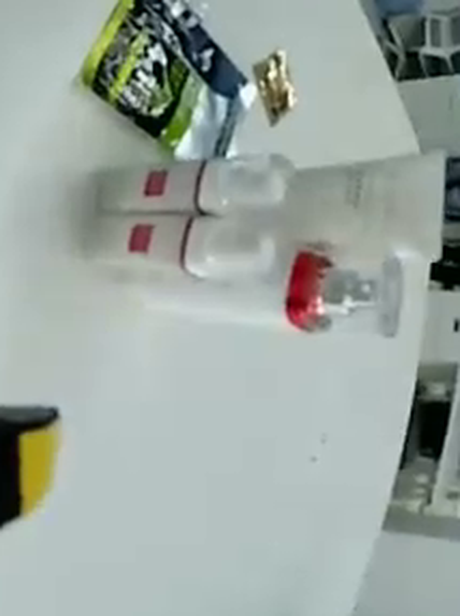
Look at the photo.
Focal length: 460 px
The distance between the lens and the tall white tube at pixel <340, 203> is 22 centimetres.
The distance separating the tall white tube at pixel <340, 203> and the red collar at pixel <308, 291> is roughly 5 centimetres.
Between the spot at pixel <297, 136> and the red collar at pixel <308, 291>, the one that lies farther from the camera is the spot at pixel <297, 136>.
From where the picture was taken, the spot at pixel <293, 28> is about 43 centimetres away.
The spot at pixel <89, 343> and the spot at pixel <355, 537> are 79 centimetres apart.
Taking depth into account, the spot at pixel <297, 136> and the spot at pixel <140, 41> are 24 centimetres apart.
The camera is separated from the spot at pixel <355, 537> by 82 centimetres.
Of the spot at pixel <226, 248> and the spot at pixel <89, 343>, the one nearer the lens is the spot at pixel <226, 248>.
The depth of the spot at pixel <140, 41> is 26 centimetres.
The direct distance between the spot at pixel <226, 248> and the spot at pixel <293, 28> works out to 37 centimetres.
